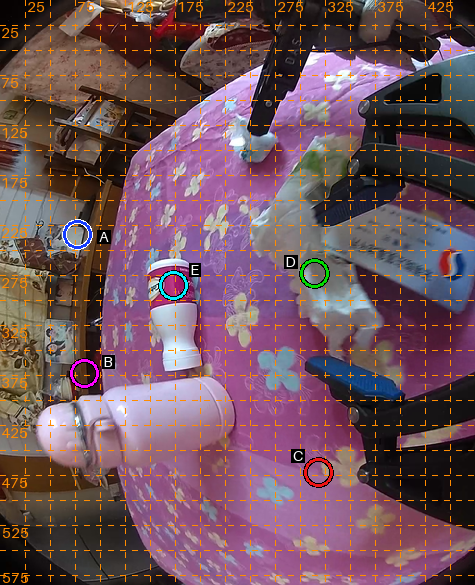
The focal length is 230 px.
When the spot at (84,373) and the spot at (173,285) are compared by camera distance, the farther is the spot at (84,373).
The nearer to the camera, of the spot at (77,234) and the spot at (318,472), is the spot at (318,472).
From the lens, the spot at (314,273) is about 0.119 metres away.
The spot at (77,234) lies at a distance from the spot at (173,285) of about 1.405 metres.
